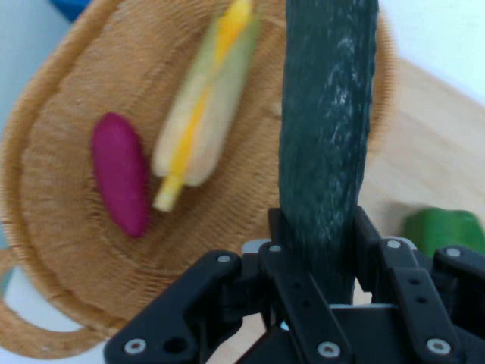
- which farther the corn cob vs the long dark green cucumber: the corn cob
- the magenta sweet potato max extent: 4.4 inches
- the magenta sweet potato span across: 1.8 inches
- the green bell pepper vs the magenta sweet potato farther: the magenta sweet potato
